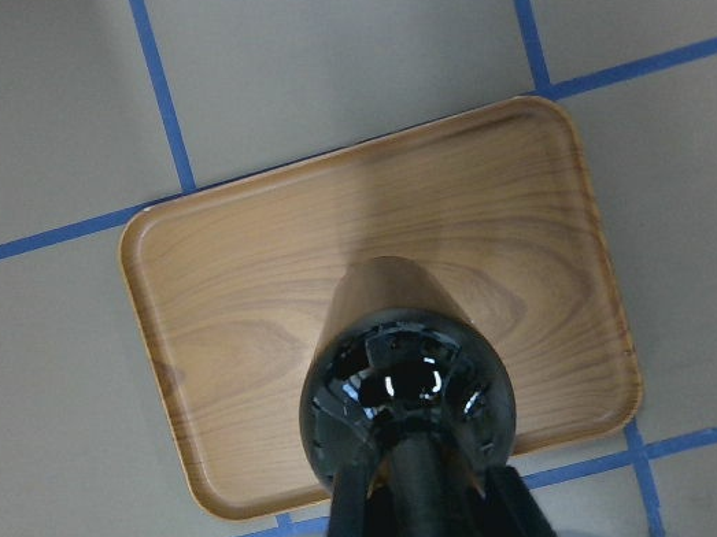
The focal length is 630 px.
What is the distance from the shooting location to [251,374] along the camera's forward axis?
436mm

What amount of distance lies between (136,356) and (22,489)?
135mm

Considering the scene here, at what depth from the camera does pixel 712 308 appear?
399 millimetres

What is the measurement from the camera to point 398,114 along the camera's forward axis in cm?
41.4

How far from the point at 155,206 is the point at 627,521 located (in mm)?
380

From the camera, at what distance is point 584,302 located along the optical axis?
40.5 cm

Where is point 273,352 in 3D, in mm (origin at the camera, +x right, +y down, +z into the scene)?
(-58, 57, 433)

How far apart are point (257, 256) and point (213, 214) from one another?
0.135 feet

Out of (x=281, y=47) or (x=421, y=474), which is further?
(x=281, y=47)

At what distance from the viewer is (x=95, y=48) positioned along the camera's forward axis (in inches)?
17.19

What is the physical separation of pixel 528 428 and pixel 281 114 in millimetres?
265

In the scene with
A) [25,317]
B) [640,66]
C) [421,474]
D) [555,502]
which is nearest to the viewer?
[421,474]

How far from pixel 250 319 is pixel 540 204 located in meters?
0.207

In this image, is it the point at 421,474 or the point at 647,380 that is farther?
the point at 647,380

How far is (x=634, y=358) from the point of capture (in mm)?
399

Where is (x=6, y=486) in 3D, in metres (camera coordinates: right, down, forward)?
(-0.256, 0.159, 0.468)

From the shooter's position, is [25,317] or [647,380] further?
[25,317]

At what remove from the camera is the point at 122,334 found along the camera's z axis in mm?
447

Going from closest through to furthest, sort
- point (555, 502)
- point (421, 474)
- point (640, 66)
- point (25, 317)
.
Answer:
point (421, 474), point (640, 66), point (555, 502), point (25, 317)

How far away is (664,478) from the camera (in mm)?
410

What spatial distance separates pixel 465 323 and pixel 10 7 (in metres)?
0.409

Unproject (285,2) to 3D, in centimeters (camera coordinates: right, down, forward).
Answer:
(-4.7, -17.5, 41.9)

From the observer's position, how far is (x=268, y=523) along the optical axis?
0.446 meters
